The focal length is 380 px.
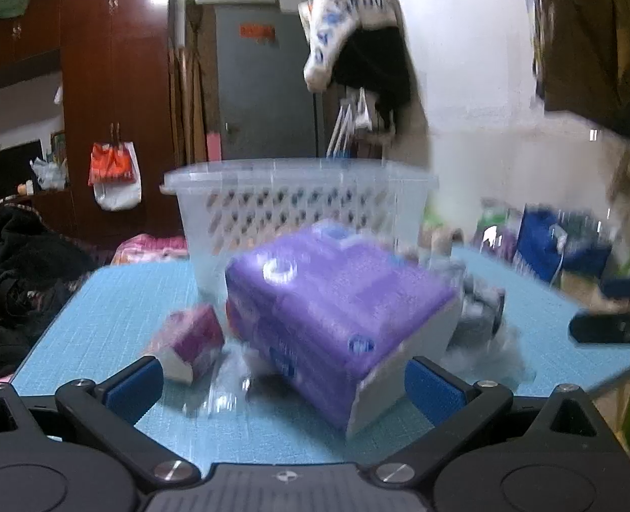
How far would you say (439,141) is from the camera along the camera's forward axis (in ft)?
4.57

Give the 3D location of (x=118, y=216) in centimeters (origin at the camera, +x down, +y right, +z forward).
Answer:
(-29.2, -137.2, 237.1)

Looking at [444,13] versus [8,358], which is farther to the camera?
[444,13]

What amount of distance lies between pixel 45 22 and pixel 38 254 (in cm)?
205.2

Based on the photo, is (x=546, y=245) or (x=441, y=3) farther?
(x=441, y=3)

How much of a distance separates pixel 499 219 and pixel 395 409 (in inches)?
41.53

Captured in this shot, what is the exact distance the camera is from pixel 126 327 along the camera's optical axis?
32.4cm

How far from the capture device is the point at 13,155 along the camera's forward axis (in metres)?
2.19

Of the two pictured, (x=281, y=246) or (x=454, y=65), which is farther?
(x=454, y=65)

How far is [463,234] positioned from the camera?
4.286ft

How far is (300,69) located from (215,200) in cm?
281.1

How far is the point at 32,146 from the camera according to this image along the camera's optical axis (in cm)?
223.1

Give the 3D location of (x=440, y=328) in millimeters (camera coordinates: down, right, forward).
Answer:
(43, 77, 216)

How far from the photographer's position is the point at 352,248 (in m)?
0.25

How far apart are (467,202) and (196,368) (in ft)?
4.09

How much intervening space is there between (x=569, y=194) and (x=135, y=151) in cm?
244.0

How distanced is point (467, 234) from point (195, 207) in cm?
115.5

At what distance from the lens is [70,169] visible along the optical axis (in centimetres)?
218.4

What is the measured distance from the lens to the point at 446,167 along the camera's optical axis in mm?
1370

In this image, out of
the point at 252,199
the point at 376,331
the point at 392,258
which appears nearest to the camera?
the point at 376,331

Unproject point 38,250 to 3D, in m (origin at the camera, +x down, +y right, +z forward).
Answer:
(-0.032, -0.999, 1.094)

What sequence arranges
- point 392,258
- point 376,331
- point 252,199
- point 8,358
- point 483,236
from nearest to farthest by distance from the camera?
1. point 376,331
2. point 392,258
3. point 252,199
4. point 8,358
5. point 483,236

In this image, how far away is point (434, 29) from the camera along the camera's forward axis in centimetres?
125.7
